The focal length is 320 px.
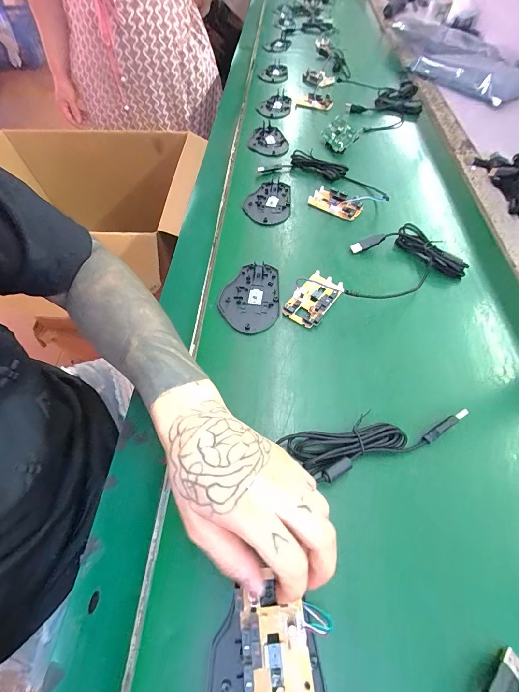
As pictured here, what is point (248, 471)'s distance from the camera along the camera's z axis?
20.5cm

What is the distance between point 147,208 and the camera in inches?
41.99

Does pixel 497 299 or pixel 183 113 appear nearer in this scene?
pixel 497 299

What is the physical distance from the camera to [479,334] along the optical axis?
0.369 meters

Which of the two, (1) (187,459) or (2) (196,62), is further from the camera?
(2) (196,62)

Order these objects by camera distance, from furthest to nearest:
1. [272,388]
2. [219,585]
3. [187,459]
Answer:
[272,388], [219,585], [187,459]

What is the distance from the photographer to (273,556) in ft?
0.608

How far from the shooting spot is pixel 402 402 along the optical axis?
1.084 feet

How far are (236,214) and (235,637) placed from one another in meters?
0.506

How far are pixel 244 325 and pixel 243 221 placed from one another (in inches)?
8.39

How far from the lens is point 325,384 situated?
1.101 ft

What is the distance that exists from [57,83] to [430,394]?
1.291 meters

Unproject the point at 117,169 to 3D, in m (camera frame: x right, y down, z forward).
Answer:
(-0.452, -0.563, 1.017)

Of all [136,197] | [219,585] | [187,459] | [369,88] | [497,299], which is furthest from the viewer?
[136,197]

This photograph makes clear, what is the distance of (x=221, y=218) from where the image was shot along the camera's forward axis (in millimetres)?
480

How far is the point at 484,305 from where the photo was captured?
15.51 inches

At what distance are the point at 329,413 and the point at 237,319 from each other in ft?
0.491

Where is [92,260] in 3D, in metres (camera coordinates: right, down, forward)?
(-0.159, -0.082, 0.304)

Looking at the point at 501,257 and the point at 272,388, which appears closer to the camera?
the point at 272,388

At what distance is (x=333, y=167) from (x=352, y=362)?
0.383 m

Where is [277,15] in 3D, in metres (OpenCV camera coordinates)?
(0.076, -1.420, 1.369)

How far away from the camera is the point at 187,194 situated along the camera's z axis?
0.970 meters

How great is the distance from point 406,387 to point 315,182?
39.1cm
